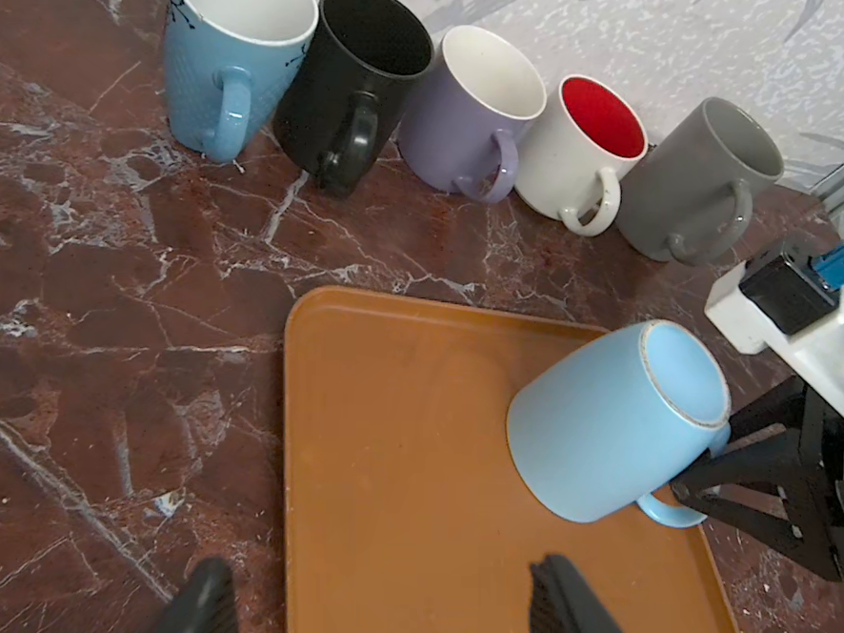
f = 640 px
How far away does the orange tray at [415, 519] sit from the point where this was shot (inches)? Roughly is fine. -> About 13 in
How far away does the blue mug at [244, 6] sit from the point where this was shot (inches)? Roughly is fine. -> About 16 in
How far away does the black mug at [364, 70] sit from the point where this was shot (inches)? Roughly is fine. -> About 15 in
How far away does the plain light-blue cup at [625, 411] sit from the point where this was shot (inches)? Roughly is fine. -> About 13 in
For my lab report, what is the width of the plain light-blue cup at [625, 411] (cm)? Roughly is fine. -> About 12 cm
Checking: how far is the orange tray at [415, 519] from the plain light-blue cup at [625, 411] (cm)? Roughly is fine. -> About 12 cm
